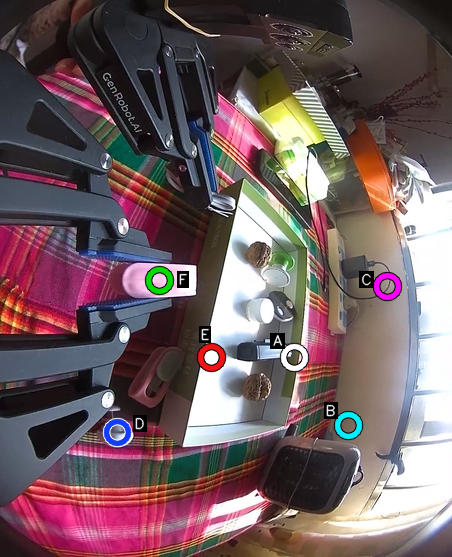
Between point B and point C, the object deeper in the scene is point C.
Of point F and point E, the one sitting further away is point E.
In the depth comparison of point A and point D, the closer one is point D.
